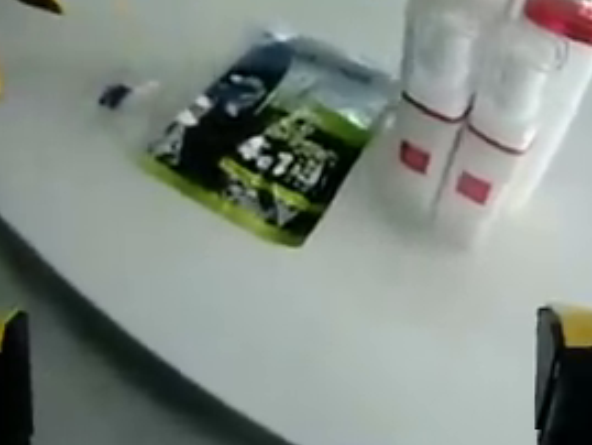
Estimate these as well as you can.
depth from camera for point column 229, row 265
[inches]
9.4

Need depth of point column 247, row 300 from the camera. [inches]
9.0

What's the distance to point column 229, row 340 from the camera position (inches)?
8.5

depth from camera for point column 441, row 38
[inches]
6.3

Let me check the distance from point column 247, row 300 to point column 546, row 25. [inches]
7.1

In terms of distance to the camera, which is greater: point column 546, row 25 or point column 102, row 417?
point column 102, row 417

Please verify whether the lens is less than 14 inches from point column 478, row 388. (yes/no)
Yes

